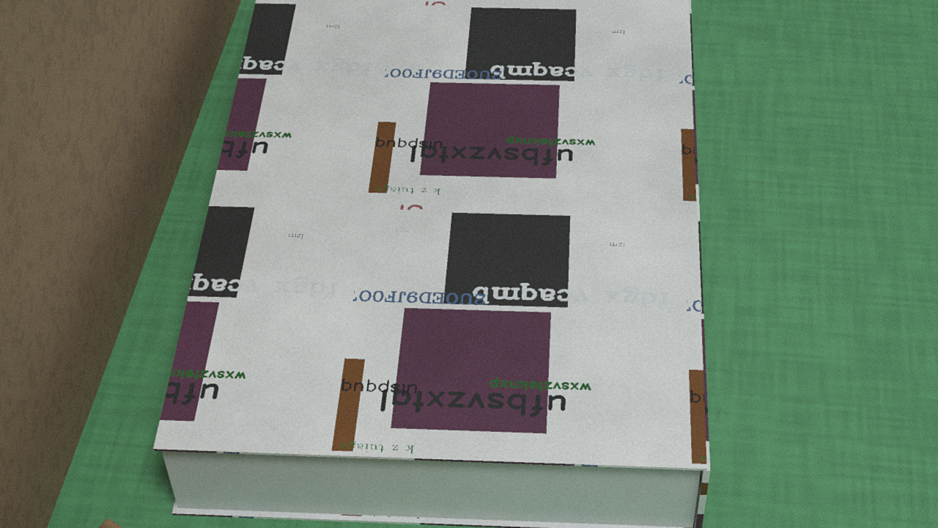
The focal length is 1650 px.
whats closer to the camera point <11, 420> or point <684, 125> point <11, 420>
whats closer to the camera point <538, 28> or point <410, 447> point <410, 447>
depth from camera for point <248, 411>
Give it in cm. 50
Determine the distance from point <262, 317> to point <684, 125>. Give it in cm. 16
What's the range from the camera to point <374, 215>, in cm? 55
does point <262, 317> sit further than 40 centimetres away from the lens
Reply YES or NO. YES
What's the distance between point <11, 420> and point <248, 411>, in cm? 7
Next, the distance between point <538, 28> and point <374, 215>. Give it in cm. 11
